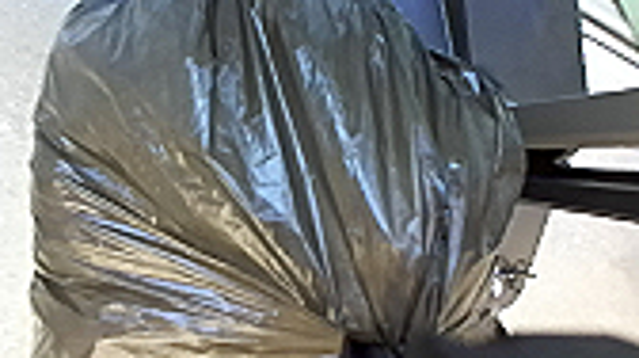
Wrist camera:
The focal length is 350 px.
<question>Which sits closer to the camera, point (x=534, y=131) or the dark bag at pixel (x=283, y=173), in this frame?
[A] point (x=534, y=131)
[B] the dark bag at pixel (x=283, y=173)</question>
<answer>B</answer>
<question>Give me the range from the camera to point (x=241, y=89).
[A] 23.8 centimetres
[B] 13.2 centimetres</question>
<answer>B</answer>
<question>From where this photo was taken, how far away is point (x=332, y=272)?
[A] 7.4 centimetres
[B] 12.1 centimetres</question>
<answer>B</answer>
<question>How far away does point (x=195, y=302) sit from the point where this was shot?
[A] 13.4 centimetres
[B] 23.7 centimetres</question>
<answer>A</answer>
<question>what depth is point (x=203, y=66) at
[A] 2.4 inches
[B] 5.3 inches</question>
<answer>B</answer>
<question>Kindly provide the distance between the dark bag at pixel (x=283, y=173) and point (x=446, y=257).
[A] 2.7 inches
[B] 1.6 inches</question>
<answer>A</answer>
